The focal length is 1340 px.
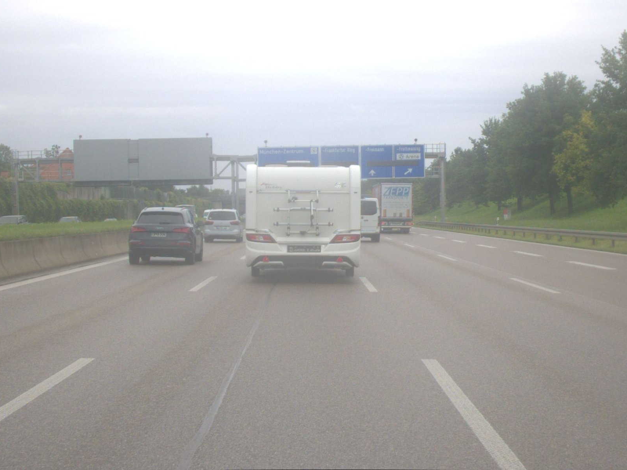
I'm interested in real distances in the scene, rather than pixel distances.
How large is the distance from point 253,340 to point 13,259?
48.4 feet

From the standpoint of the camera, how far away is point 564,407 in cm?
1081

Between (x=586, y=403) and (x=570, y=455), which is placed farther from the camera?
(x=586, y=403)

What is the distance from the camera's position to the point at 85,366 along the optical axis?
13.2m

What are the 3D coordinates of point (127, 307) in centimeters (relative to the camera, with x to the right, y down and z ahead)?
(-293, 113, 2120)

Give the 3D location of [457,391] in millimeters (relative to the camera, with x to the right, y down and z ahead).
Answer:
(1256, 1350, 11677)

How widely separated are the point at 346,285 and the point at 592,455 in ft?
64.0

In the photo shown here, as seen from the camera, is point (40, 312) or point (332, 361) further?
point (40, 312)

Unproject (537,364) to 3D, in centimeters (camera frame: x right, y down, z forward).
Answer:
(228, 131, 1368)

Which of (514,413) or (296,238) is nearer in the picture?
(514,413)

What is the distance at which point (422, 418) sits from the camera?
10.2 metres

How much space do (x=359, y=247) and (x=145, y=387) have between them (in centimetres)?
1567

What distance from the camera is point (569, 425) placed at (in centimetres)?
982

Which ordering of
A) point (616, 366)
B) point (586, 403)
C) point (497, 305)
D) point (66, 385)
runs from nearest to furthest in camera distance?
point (586, 403) → point (66, 385) → point (616, 366) → point (497, 305)

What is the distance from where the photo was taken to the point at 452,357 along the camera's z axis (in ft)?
46.6

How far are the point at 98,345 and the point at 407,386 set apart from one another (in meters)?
4.84

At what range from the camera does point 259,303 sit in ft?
74.0

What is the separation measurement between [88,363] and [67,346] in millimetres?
1806

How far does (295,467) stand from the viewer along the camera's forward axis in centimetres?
800

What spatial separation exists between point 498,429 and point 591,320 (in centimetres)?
1009

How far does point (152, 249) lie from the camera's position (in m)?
36.3

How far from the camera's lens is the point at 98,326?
17963mm

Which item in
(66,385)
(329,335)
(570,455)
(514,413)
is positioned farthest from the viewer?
(329,335)
